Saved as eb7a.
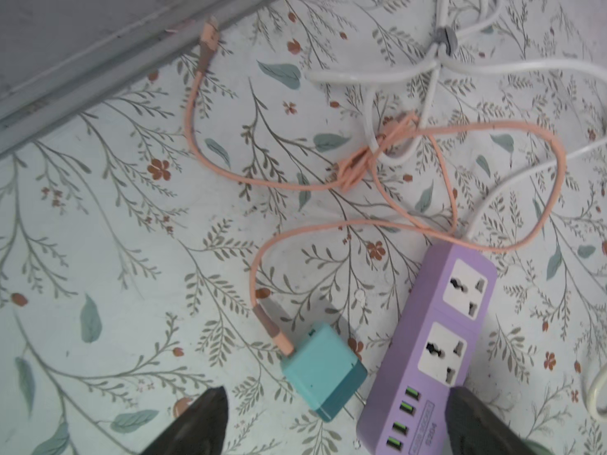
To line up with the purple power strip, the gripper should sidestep right.
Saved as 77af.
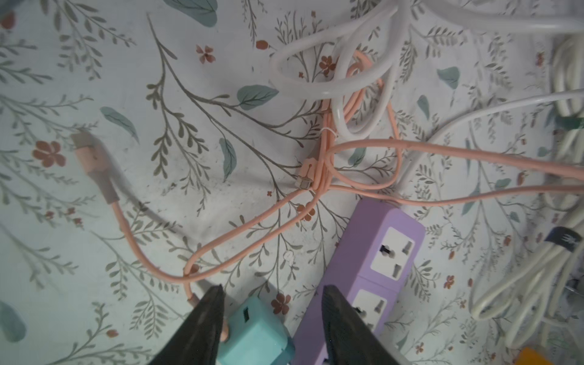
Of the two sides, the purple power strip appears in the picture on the right.
